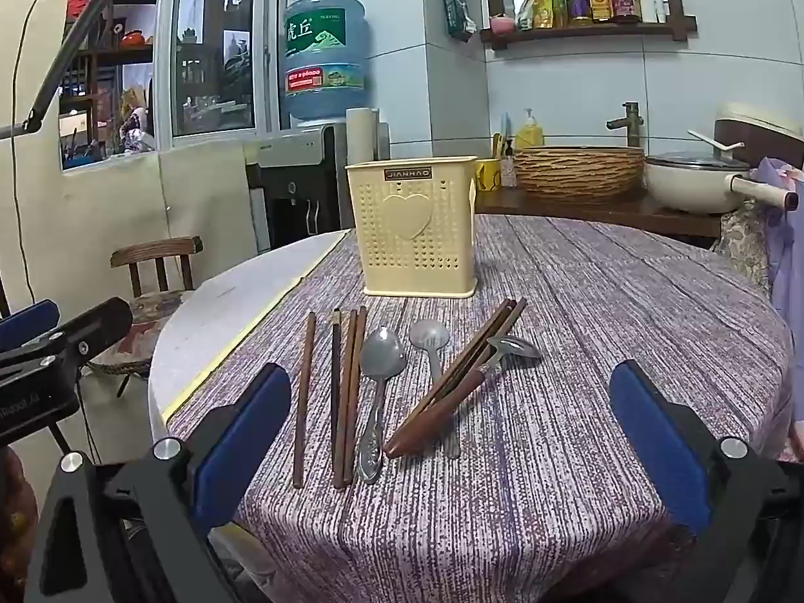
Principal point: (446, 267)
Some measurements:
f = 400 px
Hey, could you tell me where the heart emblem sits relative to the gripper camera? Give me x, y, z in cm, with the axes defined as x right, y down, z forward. (-4.6, -3.7, 43.1)
